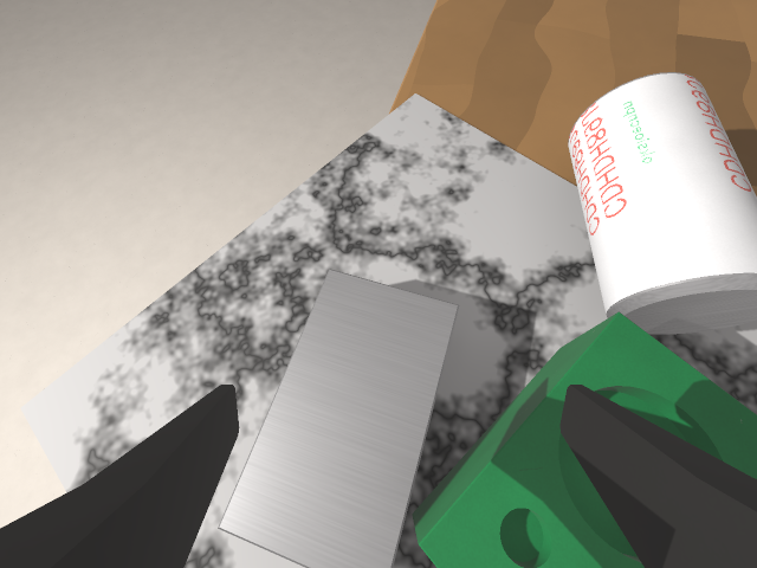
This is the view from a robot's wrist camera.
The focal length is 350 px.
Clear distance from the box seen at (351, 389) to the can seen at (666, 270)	71 mm
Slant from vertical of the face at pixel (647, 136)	58 deg
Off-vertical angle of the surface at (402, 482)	90 deg
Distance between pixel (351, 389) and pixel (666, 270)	139 mm
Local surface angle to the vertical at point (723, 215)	85 deg
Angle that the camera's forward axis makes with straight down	25 deg
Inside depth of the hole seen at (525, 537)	7 mm
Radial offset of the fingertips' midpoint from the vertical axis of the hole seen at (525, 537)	51 mm
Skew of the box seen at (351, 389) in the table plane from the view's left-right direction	72 deg
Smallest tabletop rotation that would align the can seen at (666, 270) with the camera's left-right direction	87 deg
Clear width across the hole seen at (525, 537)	16 mm
